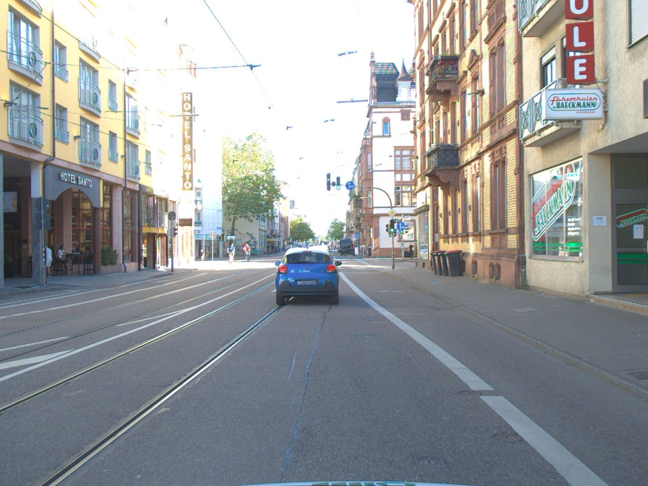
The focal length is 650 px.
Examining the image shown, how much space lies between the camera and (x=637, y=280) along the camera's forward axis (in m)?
14.7

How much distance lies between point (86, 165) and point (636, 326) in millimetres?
27775

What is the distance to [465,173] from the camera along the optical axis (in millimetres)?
27749

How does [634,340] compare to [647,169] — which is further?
[647,169]

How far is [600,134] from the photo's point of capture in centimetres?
1409

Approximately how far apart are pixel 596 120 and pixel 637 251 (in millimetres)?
2979

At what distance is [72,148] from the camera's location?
101ft

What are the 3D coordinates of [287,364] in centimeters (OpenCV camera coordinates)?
(-48, 153, 868)

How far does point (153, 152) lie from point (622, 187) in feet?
117

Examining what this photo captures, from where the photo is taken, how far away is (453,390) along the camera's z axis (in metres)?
7.07

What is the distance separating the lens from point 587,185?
48.6 feet

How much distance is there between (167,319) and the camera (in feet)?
47.1

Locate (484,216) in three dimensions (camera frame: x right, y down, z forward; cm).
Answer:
(591, -91, 2409)

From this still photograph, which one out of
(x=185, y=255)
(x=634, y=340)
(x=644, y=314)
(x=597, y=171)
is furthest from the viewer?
(x=185, y=255)

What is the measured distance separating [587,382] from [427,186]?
30.6 m

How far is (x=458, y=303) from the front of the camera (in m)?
16.8

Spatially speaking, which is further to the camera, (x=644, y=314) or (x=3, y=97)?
(x=3, y=97)

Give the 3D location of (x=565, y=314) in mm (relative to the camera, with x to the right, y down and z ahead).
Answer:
(4775, 1345, 12887)

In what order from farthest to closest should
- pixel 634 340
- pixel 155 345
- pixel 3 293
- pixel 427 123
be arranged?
pixel 427 123, pixel 3 293, pixel 155 345, pixel 634 340

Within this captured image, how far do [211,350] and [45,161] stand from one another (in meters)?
21.3

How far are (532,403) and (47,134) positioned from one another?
2644 centimetres

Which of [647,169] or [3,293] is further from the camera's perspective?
[3,293]

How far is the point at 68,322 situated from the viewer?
1448 cm
